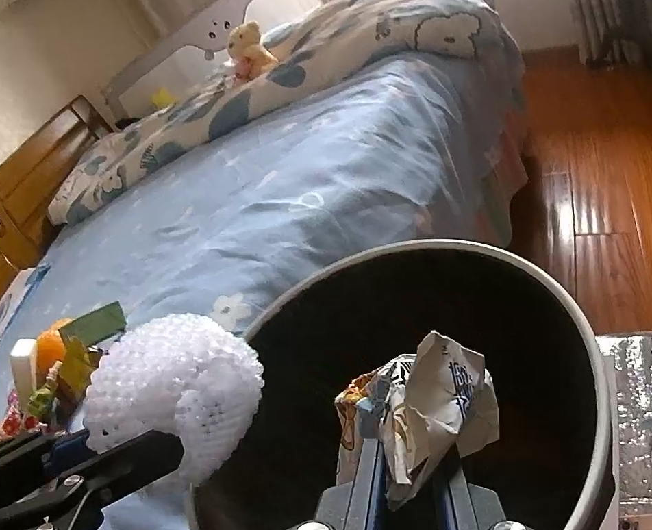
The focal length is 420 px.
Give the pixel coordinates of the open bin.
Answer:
(593, 413)

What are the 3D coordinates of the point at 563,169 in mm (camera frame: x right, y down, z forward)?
(677, -309, 1084)

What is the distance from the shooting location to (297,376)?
0.795ft

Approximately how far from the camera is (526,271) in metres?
0.168

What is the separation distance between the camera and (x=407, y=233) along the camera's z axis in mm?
440

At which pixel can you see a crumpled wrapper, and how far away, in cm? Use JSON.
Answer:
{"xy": [430, 413], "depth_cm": 10.7}

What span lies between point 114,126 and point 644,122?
246.7 centimetres

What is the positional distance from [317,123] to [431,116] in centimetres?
17.3

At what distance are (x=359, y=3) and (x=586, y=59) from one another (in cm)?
129.2

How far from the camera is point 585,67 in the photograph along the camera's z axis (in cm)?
155.9

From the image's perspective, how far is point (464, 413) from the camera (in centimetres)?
10.9

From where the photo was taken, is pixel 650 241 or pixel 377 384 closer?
pixel 377 384

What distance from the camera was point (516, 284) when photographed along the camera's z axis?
17.8 cm

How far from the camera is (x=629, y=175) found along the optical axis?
3.104 ft

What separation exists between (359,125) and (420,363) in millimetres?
468

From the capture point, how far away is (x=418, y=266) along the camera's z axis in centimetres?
21.9

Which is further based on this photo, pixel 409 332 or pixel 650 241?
pixel 650 241

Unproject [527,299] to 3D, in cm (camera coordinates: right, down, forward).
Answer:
(9.0, 1.4, 17.5)

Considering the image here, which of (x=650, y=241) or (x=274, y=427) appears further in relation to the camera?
(x=650, y=241)
